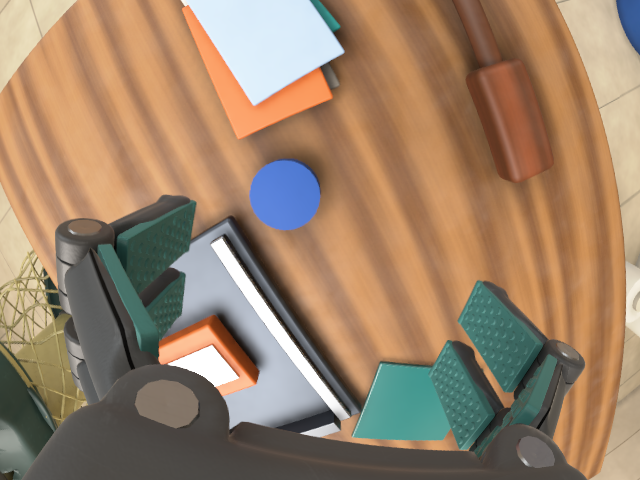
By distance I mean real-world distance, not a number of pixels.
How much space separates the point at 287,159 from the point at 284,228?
5.5 cm

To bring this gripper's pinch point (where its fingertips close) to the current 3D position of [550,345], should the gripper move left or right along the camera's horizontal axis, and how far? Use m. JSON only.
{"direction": "right", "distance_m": 0.066}

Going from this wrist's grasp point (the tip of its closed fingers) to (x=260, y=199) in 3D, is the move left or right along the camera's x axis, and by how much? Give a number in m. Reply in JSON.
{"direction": "left", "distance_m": 0.049}

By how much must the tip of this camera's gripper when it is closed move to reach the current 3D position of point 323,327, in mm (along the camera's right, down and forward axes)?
(1, 63, 192)

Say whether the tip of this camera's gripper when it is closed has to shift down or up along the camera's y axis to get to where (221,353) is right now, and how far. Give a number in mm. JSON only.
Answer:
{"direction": "down", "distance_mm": 82}

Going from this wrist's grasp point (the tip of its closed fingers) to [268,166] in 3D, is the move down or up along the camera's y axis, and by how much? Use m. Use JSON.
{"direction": "up", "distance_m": 0.080}

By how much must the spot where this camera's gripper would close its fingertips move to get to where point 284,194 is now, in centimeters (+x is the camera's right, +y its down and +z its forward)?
(-3.0, -5.9, 12.7)

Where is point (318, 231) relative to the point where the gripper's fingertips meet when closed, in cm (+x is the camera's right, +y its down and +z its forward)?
(-0.4, -3.1, 16.1)

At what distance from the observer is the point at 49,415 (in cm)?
51.4

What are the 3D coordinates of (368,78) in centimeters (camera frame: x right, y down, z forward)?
(3.9, -13.1, 24.6)

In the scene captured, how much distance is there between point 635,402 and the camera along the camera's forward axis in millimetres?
1347

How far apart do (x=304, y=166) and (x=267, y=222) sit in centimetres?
5.4

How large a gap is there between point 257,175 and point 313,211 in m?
0.052

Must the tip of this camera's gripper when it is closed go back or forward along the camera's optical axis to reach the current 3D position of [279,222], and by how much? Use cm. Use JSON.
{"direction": "forward", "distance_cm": 13.5}

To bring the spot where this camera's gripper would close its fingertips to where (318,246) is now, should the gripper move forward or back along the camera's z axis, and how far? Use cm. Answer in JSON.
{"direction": "forward", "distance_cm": 16.5}

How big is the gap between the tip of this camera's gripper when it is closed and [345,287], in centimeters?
18.0

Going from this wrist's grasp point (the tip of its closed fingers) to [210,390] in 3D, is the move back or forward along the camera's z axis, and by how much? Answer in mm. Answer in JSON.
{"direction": "back", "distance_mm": 88}

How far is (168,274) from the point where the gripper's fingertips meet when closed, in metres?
0.062

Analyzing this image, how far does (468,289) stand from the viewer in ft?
0.998

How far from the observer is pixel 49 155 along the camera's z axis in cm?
26.5
